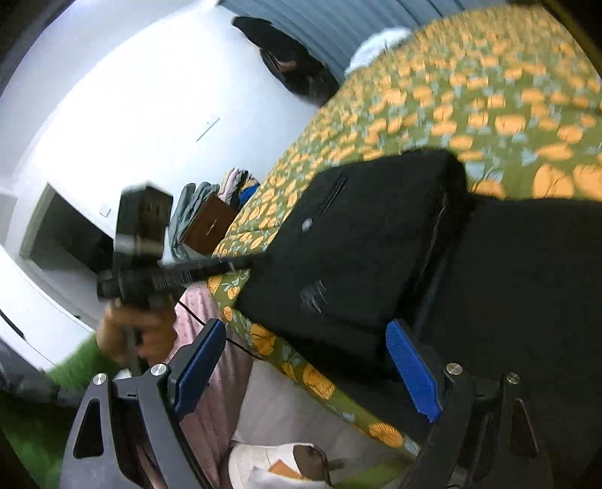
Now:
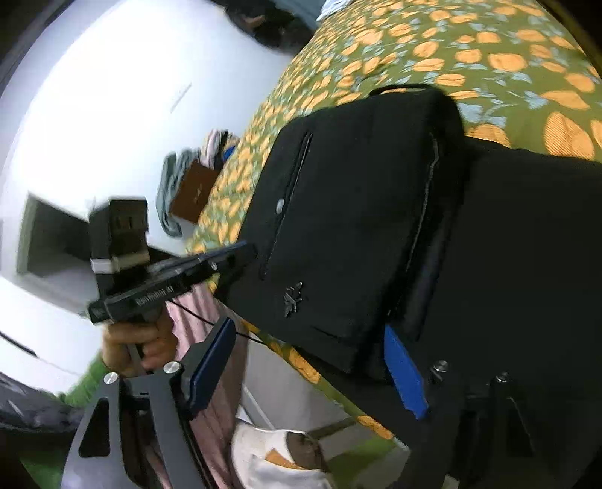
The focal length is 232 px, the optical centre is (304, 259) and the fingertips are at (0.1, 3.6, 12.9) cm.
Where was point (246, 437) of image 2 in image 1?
[246, 451]
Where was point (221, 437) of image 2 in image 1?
[217, 451]
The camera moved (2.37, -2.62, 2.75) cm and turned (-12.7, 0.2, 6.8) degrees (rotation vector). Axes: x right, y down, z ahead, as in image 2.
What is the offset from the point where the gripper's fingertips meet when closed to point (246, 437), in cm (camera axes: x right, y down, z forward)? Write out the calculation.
Same point in image 1: (246, 451)
Lens distortion: too large to triangulate
Depth ≈ 19.9 cm
Right of the camera ≈ -6.6 cm
Down from the camera ≈ 20.2 cm
Offset = (right, down, depth) - fingertips = (-6.6, 20.2, 19.9) - (0.1, 3.6, 12.9) = (-6.7, 16.6, 7.0) cm
Between the fingers? no
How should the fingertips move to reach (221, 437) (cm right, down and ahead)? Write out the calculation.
Same point in image 1: (217, 451)
Lens distortion: too large to triangulate
Depth ≈ 21.6 cm
Right of the camera ≈ -10.6 cm
Down from the camera ≈ 22.7 cm
Offset = (right, down, depth) - fingertips = (-10.6, 22.7, 21.6) - (0.1, 3.6, 12.9) = (-10.7, 19.1, 8.7) cm
Between the fingers? no
